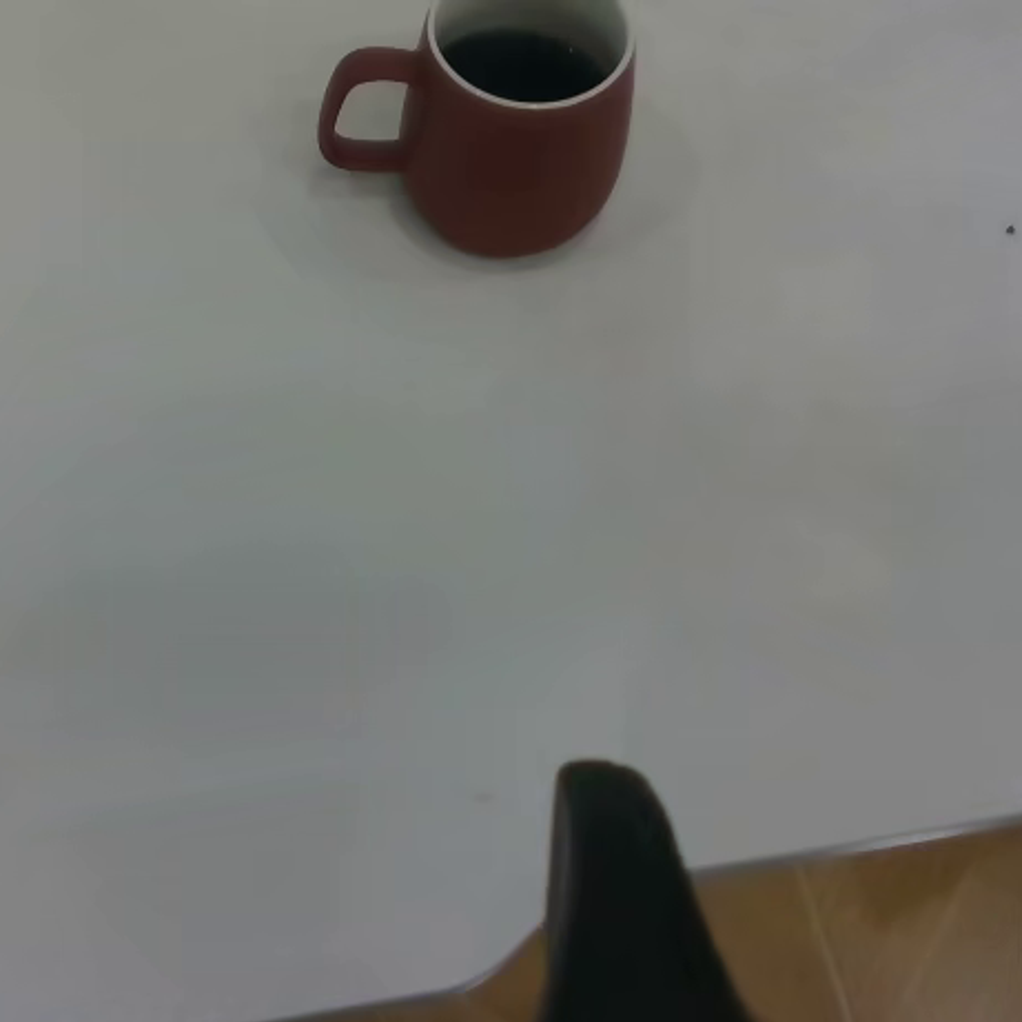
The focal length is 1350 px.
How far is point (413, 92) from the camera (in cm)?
53.0
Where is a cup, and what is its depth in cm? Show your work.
Position in the image: (515, 136)
Edges: (318, 129), (628, 129)
Size in the image = 628 - 318 = 310 px
Actual size ≈ 12.4 cm
Distance = focal length * actual size / size in the image = 1350 * 12.4 / 310 = 54.0 cm
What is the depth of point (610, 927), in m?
0.095
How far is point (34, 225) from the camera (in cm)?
57.7
